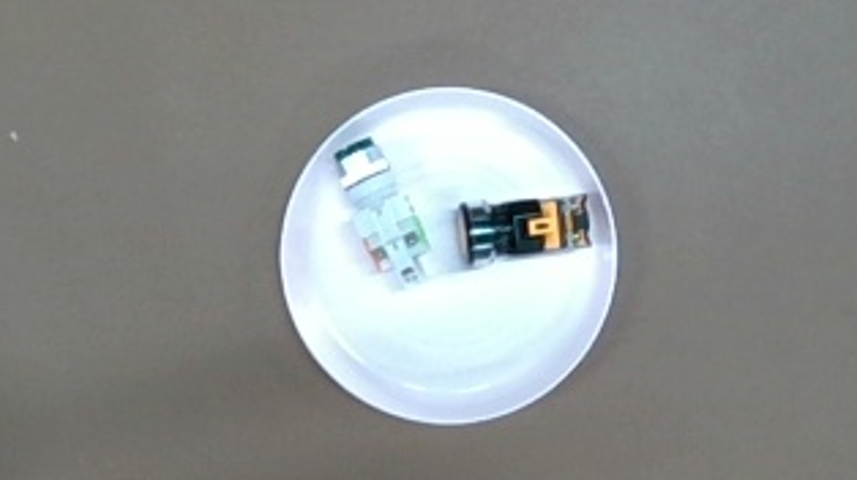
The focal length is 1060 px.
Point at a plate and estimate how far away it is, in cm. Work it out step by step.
Location: (470, 342)
Edge pixels: (330, 136), (567, 373)
Apparent size = sqrt((567 - 330)^2 + (373 - 136)^2) = 335 px
Real size ≈ 18.5 cm
Depth = focal length * real size / apparent size = 1060 * 18.5 / 335 = 58.5 cm
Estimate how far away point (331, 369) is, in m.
0.59
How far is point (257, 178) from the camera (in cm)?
59.4
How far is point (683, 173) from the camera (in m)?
0.58
